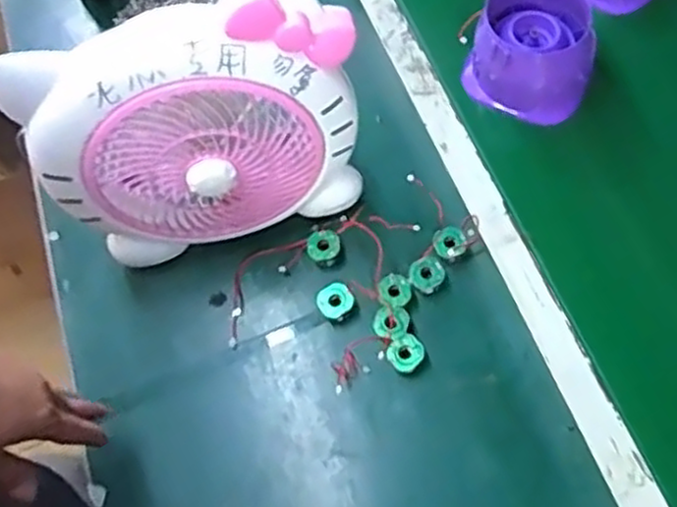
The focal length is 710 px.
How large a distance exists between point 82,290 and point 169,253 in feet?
0.296

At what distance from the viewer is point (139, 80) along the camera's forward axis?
536 mm

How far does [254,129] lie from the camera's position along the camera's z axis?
1.945ft

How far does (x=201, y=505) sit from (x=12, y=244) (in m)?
0.721

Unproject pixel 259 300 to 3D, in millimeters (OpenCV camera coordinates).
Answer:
(-71, 42, 705)

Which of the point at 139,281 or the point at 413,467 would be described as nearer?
the point at 413,467

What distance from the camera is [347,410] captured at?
2.150 feet

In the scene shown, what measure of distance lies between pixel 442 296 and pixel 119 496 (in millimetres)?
319

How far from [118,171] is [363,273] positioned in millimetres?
236

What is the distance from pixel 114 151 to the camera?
582mm

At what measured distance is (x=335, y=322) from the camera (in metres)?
0.685

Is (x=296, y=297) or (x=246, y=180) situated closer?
(x=246, y=180)

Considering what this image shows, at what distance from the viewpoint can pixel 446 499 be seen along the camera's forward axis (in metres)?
0.621

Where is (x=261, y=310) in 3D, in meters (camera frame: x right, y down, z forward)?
(-0.068, 0.052, 0.701)

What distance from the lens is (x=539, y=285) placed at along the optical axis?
0.674m

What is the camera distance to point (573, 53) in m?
0.696

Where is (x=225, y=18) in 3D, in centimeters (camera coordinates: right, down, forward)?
(-8.0, -17.0, 51.5)

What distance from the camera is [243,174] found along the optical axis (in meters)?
0.622

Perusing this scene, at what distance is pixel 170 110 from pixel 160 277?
211 millimetres

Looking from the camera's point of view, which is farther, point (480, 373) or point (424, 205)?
point (424, 205)

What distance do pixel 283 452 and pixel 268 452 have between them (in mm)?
13
